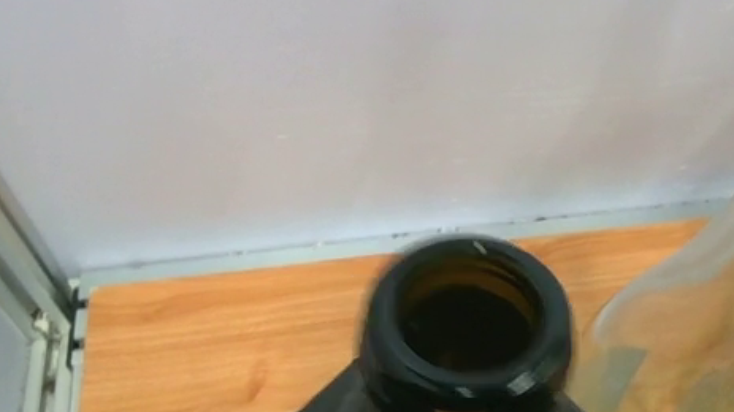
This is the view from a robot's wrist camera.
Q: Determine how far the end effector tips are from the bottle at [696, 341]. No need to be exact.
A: 91 mm
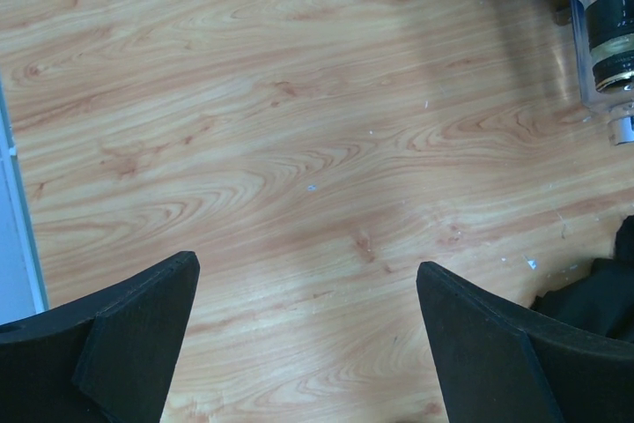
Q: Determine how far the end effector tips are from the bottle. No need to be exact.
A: 243 mm
